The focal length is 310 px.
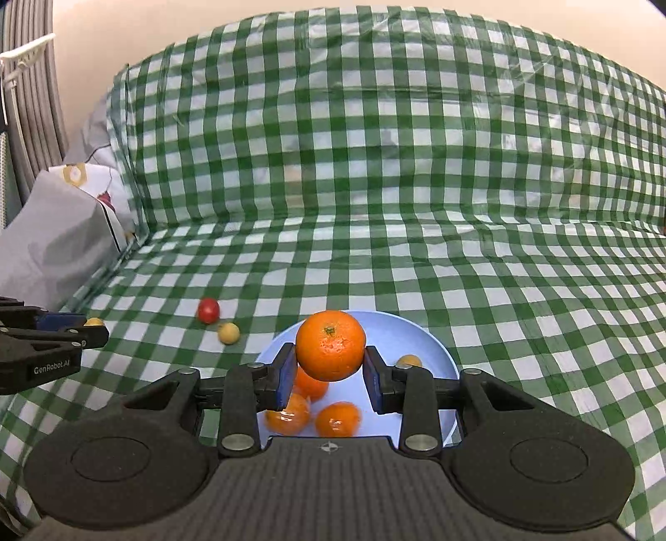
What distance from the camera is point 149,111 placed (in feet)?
1.672

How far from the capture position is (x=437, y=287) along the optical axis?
0.405 metres

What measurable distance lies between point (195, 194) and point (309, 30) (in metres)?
0.404

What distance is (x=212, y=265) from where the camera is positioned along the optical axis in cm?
49.6

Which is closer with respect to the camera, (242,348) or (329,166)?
(242,348)

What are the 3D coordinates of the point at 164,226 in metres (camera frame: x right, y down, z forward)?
(-0.373, -0.119, 0.622)

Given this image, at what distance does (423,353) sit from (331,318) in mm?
198

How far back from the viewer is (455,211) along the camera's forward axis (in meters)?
0.572

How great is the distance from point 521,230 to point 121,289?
0.715m

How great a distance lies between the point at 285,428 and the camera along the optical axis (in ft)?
0.784

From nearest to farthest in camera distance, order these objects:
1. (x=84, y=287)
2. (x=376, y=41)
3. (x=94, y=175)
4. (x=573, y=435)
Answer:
(x=573, y=435)
(x=84, y=287)
(x=376, y=41)
(x=94, y=175)

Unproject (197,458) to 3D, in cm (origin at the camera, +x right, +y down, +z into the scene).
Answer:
(-2.6, 3.5, 4.9)

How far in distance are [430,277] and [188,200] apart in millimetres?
497

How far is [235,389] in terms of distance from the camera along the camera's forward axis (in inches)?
3.16

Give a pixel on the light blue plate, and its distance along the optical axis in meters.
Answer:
(437,353), 0.296 meters

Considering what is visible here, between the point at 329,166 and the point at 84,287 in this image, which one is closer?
the point at 84,287

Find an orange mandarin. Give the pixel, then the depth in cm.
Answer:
[330,345], 13.5 cm

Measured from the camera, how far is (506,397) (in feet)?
0.241

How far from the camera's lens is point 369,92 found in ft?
1.626
